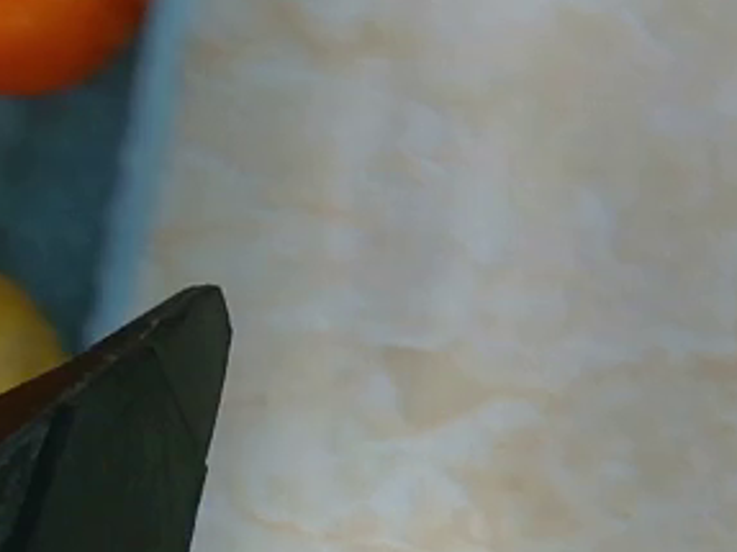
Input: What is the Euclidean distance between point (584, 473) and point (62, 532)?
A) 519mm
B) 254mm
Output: B)
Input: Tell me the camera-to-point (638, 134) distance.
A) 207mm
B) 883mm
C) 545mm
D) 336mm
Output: D)
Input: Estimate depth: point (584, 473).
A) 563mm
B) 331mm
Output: B)
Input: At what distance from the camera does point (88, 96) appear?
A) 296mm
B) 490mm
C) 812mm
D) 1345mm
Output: A)
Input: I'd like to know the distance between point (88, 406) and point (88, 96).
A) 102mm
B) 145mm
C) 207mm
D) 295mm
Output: C)
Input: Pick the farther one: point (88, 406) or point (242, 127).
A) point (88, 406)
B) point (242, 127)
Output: B)
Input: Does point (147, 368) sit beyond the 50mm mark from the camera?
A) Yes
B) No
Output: A)
